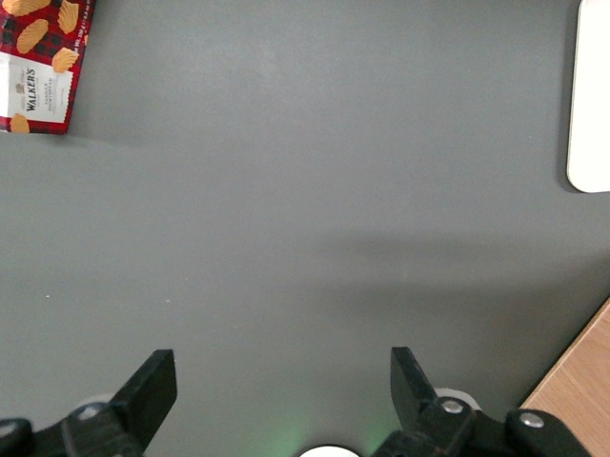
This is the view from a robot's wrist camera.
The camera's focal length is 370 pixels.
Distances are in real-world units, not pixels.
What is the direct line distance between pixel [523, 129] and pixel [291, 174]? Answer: Best guess: 12.9 inches.
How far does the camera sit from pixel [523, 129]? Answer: 19.8 inches from the camera.
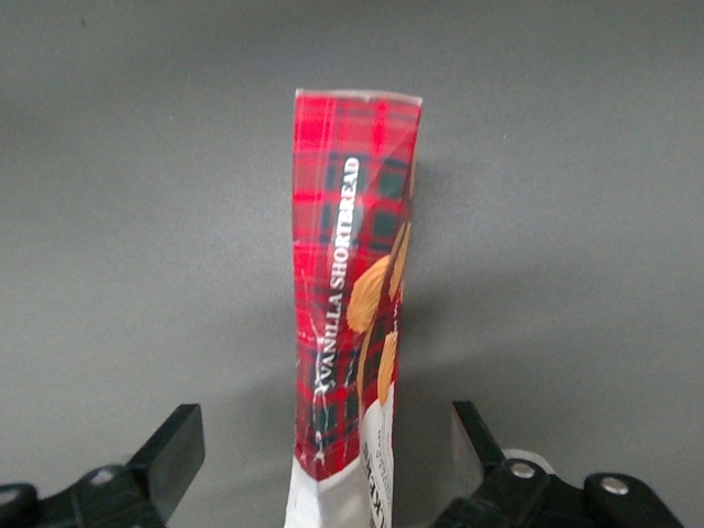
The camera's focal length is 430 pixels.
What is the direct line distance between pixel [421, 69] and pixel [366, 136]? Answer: Best guess: 4.9 inches.
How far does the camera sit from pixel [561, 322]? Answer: 9.3 inches from the camera.
